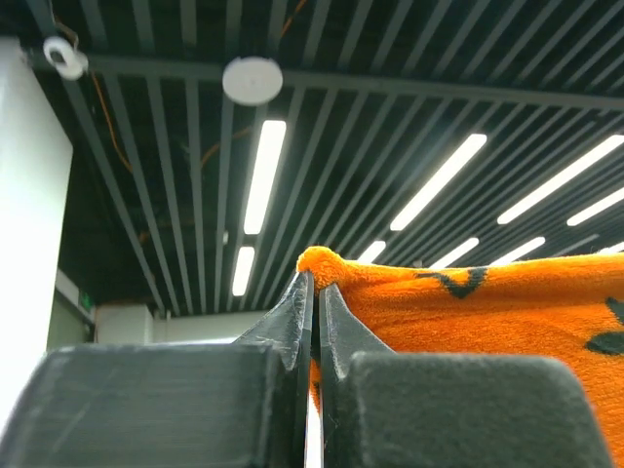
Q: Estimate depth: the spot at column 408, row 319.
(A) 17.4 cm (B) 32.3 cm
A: (A)
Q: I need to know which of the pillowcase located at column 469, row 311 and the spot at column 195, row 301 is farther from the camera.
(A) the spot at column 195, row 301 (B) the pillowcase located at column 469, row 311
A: (A)
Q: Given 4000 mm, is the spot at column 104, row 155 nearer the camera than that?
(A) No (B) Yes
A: (B)
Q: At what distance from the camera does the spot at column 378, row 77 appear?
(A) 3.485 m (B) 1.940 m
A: (B)
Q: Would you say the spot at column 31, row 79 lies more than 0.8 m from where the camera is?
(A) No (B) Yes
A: (B)
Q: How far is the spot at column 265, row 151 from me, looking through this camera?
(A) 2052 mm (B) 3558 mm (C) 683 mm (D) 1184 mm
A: (A)
